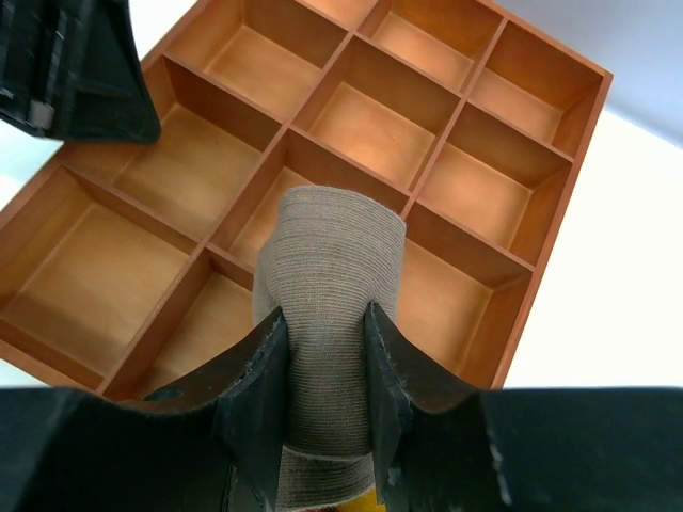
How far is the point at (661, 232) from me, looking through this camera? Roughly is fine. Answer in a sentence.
The point at (661, 232) sits about 0.33 meters away.
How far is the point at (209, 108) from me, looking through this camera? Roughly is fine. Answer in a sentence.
The point at (209, 108) sits about 0.27 meters away.
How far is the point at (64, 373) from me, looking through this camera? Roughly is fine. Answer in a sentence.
The point at (64, 373) sits about 0.19 meters away.
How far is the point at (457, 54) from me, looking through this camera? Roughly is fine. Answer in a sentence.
The point at (457, 54) sits about 0.35 meters away.
